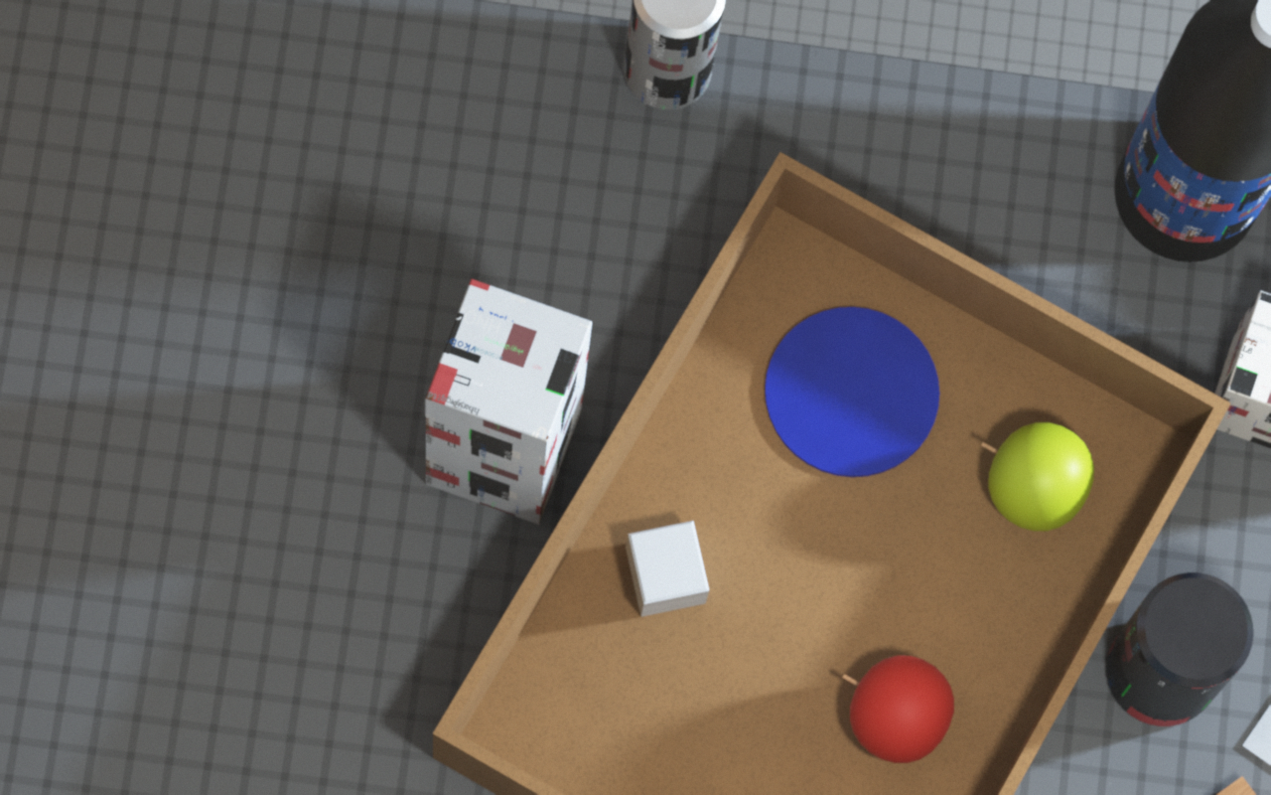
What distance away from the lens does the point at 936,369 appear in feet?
8.454

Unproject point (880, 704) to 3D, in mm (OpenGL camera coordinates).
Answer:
(139, -174, -2463)

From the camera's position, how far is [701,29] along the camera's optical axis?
2490 mm

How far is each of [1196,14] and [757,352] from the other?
0.350 meters

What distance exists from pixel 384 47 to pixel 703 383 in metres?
0.284

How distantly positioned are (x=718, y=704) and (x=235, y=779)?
283 millimetres

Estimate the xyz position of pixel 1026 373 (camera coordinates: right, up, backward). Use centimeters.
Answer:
(23.3, 1.4, -257.9)

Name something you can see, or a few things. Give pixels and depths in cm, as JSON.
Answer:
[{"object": "block", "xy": [666, 568], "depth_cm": 249.9}, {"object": "box", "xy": [505, 400], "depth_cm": 236.2}]

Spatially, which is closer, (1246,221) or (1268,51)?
(1268,51)

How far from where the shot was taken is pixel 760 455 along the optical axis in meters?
2.558

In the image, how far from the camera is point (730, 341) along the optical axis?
8.450 feet

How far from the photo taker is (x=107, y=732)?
2500 mm

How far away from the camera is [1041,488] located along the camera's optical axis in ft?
8.196

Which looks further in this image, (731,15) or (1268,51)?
(731,15)

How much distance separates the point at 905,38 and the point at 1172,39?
215 mm

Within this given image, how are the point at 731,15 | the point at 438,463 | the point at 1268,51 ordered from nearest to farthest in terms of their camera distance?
the point at 1268,51
the point at 438,463
the point at 731,15

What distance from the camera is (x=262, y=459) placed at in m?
2.547

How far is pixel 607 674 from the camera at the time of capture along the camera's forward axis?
8.264 ft
